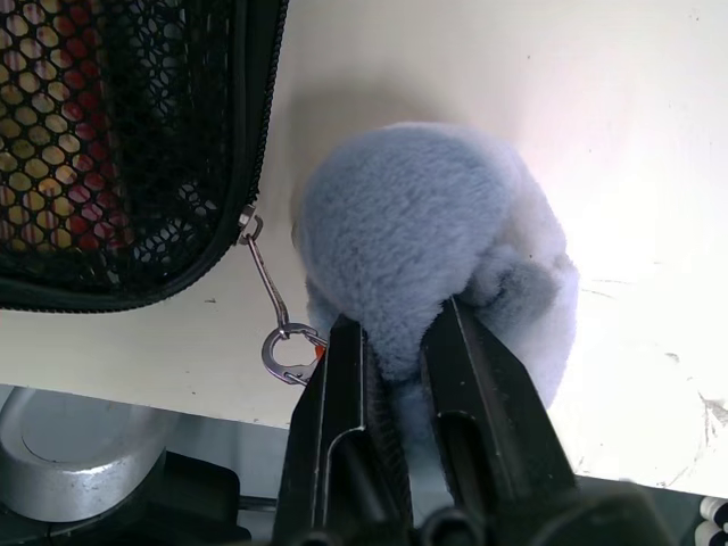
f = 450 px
Could you estimate how far the plush toy seen at (422, 228) is from the camera, in centimeters? Round it. Answer in JSON.
Answer:
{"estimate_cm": 8}
Depth check: which is nearer the camera, point (355, 85) or point (413, 385)? Answer in JSON.
Answer:
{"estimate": "point (413, 385)"}
What's the distance between point (60, 214) and the plush toy seen at (422, 228), in centimeters? Round it. Answer in JSON.
Answer:
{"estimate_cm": 9}
